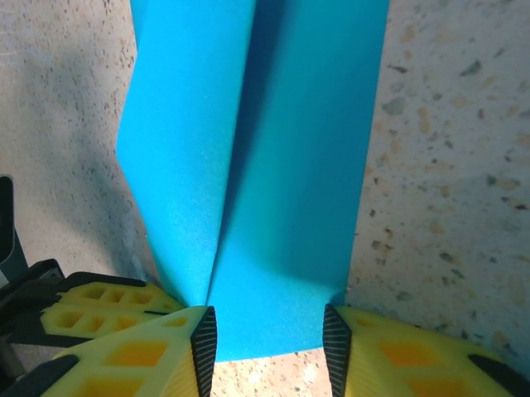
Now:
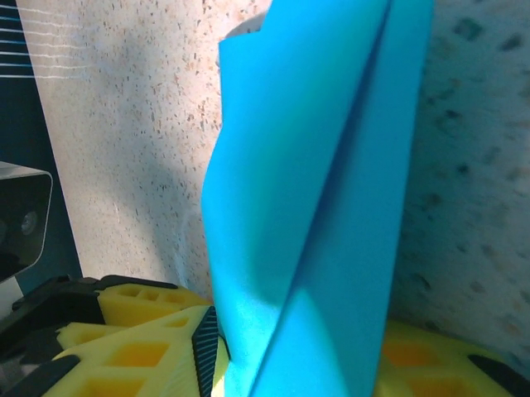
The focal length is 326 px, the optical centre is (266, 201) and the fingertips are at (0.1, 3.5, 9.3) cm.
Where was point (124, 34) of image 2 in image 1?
[43, 27]
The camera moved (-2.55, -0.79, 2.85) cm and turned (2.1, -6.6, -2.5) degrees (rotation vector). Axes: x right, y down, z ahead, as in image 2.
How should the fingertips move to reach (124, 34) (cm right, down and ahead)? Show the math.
Same point in image 1: (43, 27)
Lens distortion: small
With the camera's turn undone = (43, 27) rotated by (-2.1, 6.6, 2.5) degrees = (104, 45)
Parallax in x = 104 − 124 = -20 px
Pixels from centre = 104 − 266 = -162 px
Depth = (focal length × move right − pixels from centre × move ahead) ÷ parallax = (326 × (-2.55) − (-162) × 2.85) ÷ (-20) = (-831.3 − (-461.7)) ÷ (-20) = -369.6 ÷ (-20) = 18.5 cm
Right of the camera ≈ -8.1 cm
Down from the camera ≈ -9.7 cm
From the fingertips = (right, down, depth) − fingertips = (-8.1, -9.7, 18.5) − (0.1, 3.5, 9.3) = (-8.2, -13.2, 9.2) cm
Is that point where the fingertips would close? no
